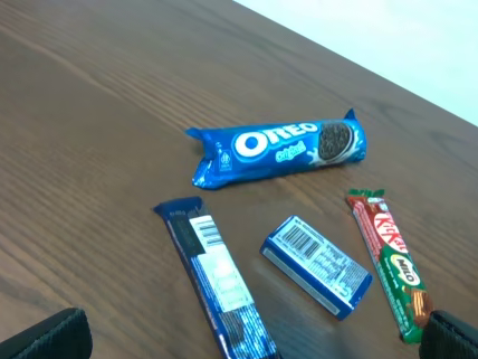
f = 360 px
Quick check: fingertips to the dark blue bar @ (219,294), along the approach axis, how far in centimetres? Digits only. 10.4
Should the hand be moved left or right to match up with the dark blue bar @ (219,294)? left
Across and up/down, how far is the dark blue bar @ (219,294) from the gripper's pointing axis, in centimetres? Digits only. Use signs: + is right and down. (-2.0, 7.7)
